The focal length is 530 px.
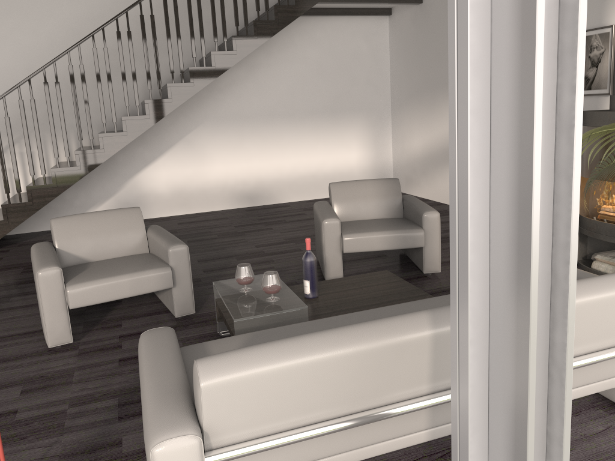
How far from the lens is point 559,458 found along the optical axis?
1.20m

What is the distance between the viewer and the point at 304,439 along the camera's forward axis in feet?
5.32

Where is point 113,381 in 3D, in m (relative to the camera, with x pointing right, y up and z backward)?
(-1.05, -0.93, -2.88)

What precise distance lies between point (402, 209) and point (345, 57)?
3958mm

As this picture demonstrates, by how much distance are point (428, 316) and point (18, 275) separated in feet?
14.9

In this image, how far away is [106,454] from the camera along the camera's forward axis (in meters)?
2.25

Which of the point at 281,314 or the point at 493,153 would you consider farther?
the point at 281,314

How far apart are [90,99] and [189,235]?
235 centimetres

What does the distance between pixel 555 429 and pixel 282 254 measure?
4.06m

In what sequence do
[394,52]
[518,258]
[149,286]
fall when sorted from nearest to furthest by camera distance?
[518,258] → [149,286] → [394,52]

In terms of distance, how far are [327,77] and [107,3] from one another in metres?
3.14

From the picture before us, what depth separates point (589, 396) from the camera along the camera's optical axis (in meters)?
2.47

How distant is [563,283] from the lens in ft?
3.68

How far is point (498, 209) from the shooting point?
1142 mm

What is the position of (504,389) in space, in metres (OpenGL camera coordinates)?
(0.44, -0.40, -1.19)

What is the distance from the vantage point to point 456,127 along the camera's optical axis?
116 centimetres

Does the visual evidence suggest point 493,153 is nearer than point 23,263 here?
Yes

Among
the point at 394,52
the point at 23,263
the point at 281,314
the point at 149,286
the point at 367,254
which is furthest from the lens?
the point at 394,52

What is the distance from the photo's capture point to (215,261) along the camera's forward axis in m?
5.09

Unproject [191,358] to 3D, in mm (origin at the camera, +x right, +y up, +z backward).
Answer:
(-474, -606, -2169)

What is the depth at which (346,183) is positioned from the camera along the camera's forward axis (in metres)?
4.80

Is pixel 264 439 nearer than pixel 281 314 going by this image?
Yes

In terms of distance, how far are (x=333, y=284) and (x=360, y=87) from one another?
17.3 feet
